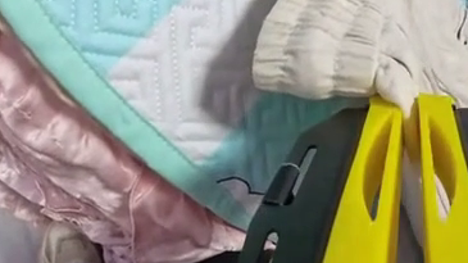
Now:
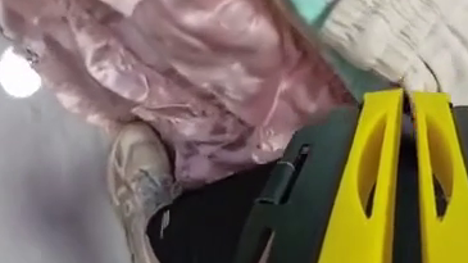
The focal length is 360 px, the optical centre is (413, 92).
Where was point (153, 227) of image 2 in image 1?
out of view
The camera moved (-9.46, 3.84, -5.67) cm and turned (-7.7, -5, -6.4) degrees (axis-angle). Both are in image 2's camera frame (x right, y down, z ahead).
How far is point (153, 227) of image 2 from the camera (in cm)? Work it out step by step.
In image 1: out of view, so can't triangulate
Estimated depth ≈ 49.2 cm
